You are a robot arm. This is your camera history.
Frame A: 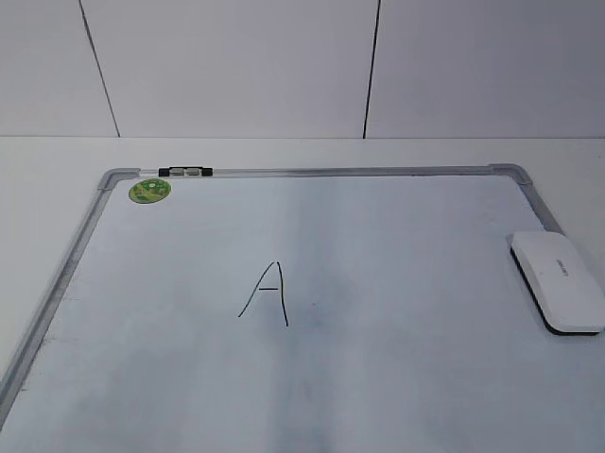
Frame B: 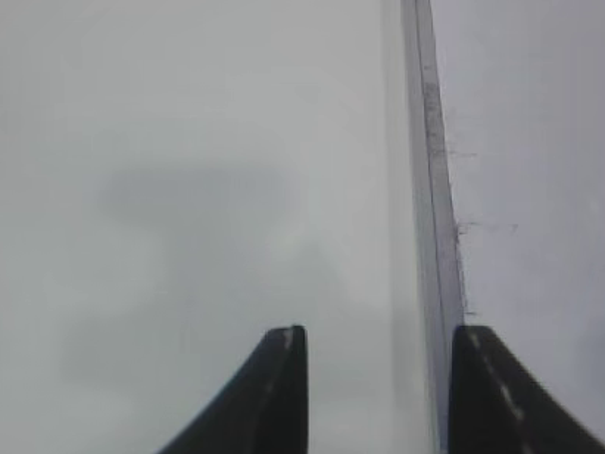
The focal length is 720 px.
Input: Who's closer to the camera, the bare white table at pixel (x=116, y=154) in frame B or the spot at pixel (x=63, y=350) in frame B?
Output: the spot at pixel (x=63, y=350) in frame B
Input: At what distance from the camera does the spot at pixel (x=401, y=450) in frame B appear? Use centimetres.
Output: 31.3cm
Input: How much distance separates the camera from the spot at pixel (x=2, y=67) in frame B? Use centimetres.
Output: 45.5cm
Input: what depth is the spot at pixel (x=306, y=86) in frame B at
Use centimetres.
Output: 44.5cm
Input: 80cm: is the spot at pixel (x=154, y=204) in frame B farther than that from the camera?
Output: no
